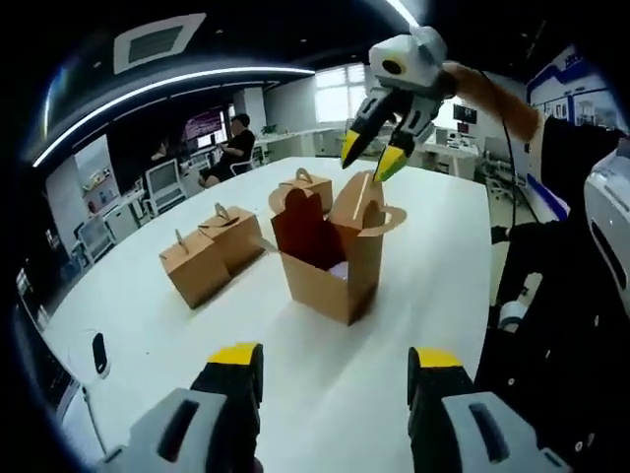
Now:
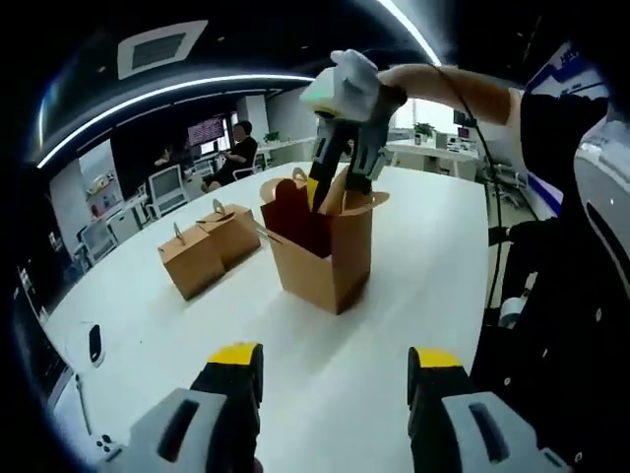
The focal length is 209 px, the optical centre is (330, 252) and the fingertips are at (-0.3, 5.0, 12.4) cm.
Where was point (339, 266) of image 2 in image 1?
[353, 282]
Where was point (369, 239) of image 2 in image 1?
[379, 254]
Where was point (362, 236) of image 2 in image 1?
[373, 251]
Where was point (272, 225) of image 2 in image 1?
[282, 238]
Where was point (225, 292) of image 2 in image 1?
[232, 300]
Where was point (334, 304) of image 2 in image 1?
[346, 317]
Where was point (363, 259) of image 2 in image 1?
[373, 272]
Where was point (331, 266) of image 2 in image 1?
[345, 283]
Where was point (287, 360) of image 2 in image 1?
[300, 372]
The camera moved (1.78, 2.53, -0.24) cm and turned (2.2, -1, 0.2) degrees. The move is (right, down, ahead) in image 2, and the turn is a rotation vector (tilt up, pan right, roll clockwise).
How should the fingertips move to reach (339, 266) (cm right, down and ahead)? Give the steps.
Match in image 1: (353, 282)
Lens distortion: small
Corrected for the turn = (353, 282) rotated by (-2.2, 1, -0.2) degrees = (357, 290)
Shift in y = 290 - 266 = 24 px
Pixels from centre = 290 - 252 = 38 px
Depth = (focal length * move down - pixels from centre * move ahead) / shift = (209 * 2.53 - 38 * (-0.24)) / 24 = (528.77 - (-9.12)) / 24 = 537.89 / 24 = 22.4 cm
Right of the camera = (x - centre x) * depth / focal length = (339 - 330) * 22.4 / 209 = 1.0 cm
Down from the camera = (y - centre y) * depth / focal length = (266 - 252) * 22.4 / 209 = 1.5 cm
From the fingertips = (right, down, depth) - fingertips = (1.0, 1.5, 22.4) - (-0.3, 5.0, 12.4) = (1.3, -3.5, 10.0) cm
Between the fingers? no
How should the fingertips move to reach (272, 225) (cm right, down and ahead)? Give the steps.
Match in image 1: (282, 238)
Lens distortion: too large to triangulate
Depth ~ 25.4 cm
Right of the camera ~ -7.3 cm
Down from the camera ~ -3.5 cm
From the fingertips = (right, down, depth) - fingertips = (-7.3, -3.5, 25.4) - (-0.3, 5.0, 12.4) = (-7.0, -8.5, 13.0) cm
Between the fingers? no
